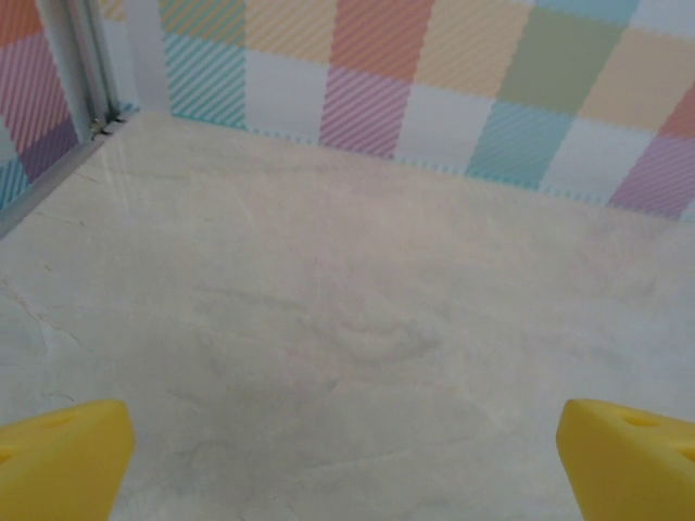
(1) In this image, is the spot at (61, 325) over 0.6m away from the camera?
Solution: no
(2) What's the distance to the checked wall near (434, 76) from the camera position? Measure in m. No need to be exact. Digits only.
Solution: 0.43
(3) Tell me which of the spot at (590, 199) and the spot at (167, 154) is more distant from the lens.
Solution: spot at (590, 199)
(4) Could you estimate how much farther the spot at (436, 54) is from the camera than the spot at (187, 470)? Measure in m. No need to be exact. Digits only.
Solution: 0.19
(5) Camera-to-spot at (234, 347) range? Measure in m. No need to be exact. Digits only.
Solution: 0.28
